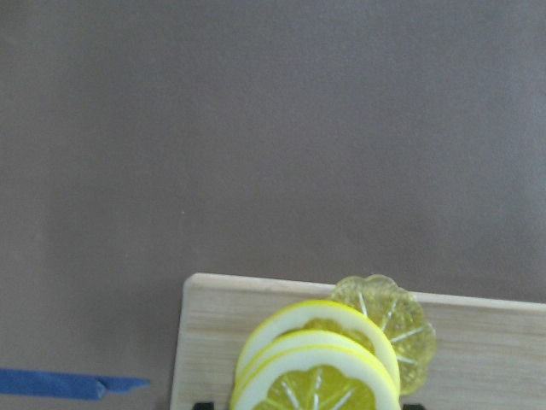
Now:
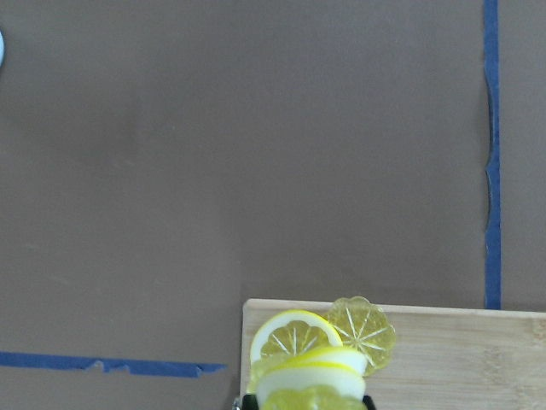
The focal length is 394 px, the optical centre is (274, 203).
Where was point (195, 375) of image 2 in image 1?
[95, 395]
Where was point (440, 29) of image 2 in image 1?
out of view
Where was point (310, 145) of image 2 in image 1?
[311, 36]
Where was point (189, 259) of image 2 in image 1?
[99, 203]
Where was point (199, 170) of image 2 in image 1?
[126, 58]
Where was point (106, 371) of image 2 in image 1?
out of view
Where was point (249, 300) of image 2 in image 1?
[195, 274]
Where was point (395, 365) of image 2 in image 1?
[429, 388]
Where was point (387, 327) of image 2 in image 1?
[423, 327]
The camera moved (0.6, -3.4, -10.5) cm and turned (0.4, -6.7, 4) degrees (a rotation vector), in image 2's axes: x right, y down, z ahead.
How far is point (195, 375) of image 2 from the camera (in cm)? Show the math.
Match in image 1: (95, 395)
Lens distortion: small
With the camera's turn undone = (95, 395) rotated by (-0.4, 6.7, -4) degrees = (161, 400)
Disparity in x = 161 - 195 = -34 px
Pixels from centre = 161 - 274 = -113 px
Depth = (focal length * move right - pixels from centre * move ahead) / disparity = (394 * 0.6 - (-113) * (-10.5)) / (-34) = (236.4 - 1186.5) / (-34) = -950.1 / (-34) = 27.9 cm
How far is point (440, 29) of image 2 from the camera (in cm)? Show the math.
Match in image 1: out of view, so can't triangulate
Depth by eye ≈ 27.5 cm
